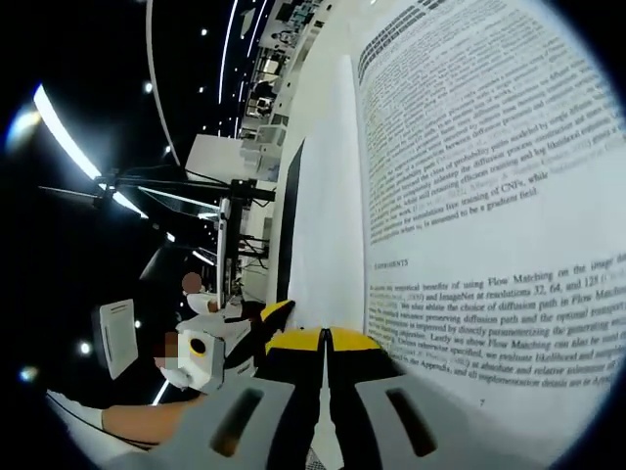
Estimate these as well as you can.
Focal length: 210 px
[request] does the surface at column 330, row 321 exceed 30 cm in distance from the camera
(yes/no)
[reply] No.
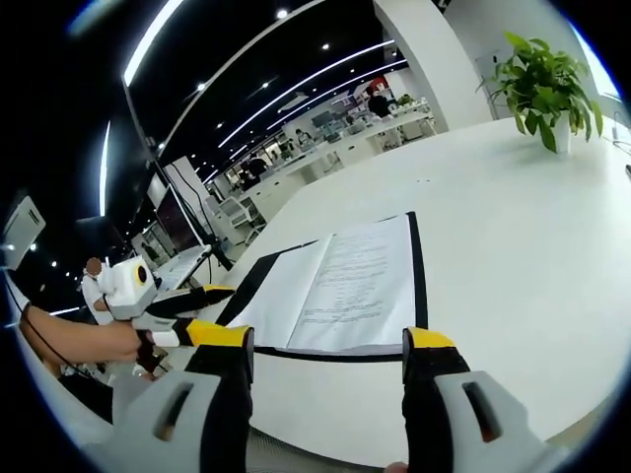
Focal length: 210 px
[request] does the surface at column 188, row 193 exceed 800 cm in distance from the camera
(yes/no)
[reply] No.
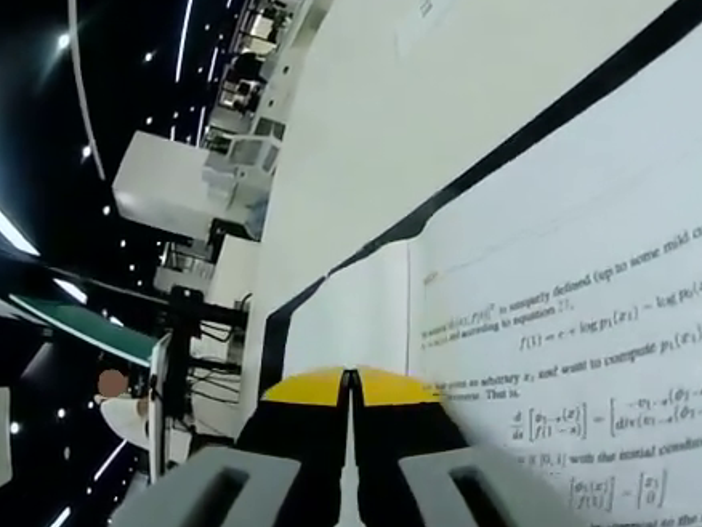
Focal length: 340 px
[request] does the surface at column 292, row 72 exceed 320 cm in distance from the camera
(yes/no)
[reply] No.
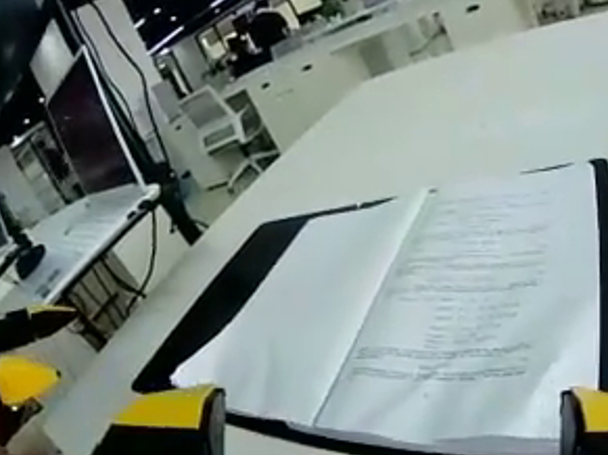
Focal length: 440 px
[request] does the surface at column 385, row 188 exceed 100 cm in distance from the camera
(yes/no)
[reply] No.
